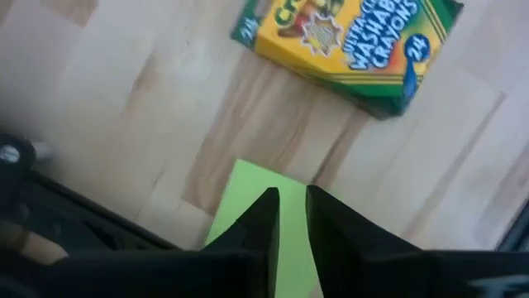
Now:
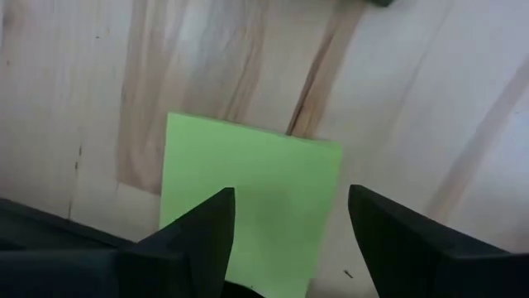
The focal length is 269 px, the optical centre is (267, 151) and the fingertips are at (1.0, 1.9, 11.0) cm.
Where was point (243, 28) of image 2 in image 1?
[294, 116]
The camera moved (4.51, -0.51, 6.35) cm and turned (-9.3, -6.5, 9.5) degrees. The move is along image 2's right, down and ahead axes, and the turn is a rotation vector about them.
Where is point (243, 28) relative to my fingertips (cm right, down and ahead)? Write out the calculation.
In image 1: (294, 116)
Lens distortion: small
Without the rotation = (294, 116) rotated by (9.3, 6.5, -9.5) degrees = (317, 62)
Shift in x = 317 - 243 = 74 px
Pixels from centre = 317 - 267 = 50 px
Depth = (focal length * move right - pixels from centre * move ahead) / shift = (269 * 4.51 - 50 * 6.35) / 74 = (1213.19 - 317.5) / 74 = 895.69 / 74 = 12.1 cm
Right of the camera = (x - centre x) * depth / focal length = (243 - 267) * 12.1 / 269 = -1.1 cm
Down from the camera = (y - centre y) * depth / focal length = (28 - 151) * 12.1 / 269 = -5.5 cm
Offset = (right, down, depth) - fingertips = (-1.1, -5.5, 12.1) - (1.0, 1.9, 11.0) = (-2.1, -7.4, 1.1) cm
Between the fingers? no
